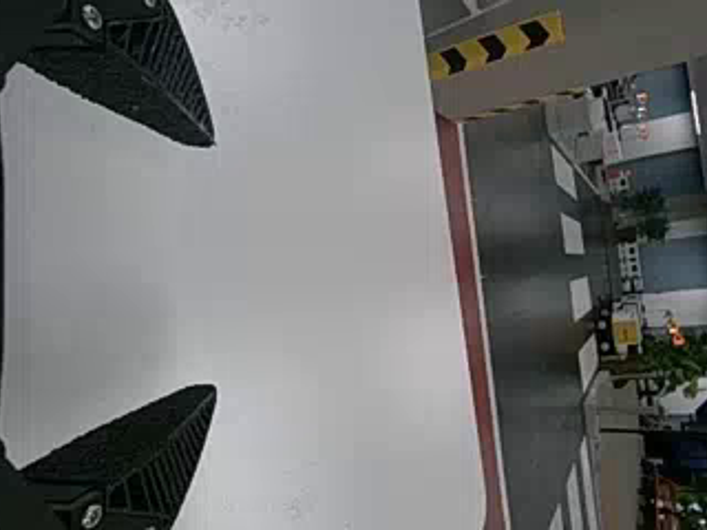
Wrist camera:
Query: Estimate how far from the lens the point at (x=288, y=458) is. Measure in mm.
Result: Its depth is about 295 millimetres.
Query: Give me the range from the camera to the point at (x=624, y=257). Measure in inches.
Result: It's about 489.2 inches away.
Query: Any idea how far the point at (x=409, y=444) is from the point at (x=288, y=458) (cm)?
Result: I get 15.8 centimetres.
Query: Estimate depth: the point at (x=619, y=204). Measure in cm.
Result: 1189.6 centimetres or so.
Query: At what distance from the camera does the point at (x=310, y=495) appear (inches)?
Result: It's roughly 12.1 inches from the lens.
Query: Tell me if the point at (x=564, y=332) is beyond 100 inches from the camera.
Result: Yes.
